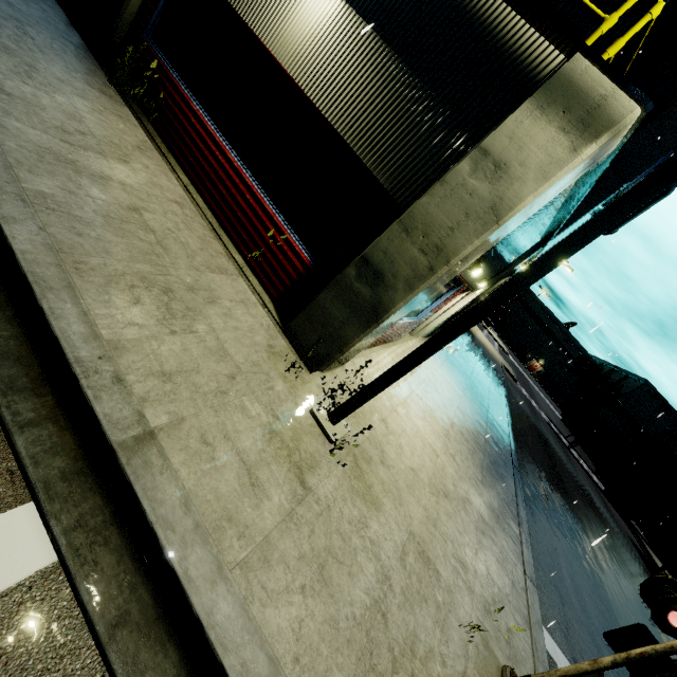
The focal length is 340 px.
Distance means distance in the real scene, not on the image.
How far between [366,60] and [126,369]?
521 cm

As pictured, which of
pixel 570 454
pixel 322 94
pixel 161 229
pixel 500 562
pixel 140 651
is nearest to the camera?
pixel 140 651

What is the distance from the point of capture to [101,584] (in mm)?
2090

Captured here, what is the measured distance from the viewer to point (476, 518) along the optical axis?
6238mm

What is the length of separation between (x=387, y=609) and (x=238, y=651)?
5.76 feet

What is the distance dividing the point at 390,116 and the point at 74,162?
13.6 ft

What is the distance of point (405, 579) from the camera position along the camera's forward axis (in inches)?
151

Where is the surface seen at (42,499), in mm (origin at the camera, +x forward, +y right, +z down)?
(2139, -1868, 1019)

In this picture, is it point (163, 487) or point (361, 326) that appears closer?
point (163, 487)

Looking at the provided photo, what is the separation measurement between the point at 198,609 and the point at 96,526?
867mm

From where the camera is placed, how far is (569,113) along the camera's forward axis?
377cm

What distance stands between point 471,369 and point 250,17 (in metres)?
15.1

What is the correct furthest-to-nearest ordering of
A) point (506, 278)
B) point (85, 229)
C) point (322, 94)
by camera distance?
point (506, 278), point (322, 94), point (85, 229)

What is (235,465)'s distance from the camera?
3105mm

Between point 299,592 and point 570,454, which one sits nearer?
point 299,592

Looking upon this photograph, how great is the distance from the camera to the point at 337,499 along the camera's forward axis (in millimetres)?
3830

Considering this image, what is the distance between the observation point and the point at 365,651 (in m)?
2.91

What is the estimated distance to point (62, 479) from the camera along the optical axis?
2.28 meters

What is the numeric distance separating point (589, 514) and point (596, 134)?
2015 centimetres

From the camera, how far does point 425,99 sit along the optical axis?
4.58 m

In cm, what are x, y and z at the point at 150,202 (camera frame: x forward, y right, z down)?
(480, -267, -193)

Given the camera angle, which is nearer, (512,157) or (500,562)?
(512,157)

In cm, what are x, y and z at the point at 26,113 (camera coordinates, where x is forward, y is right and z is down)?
(403, -371, -268)
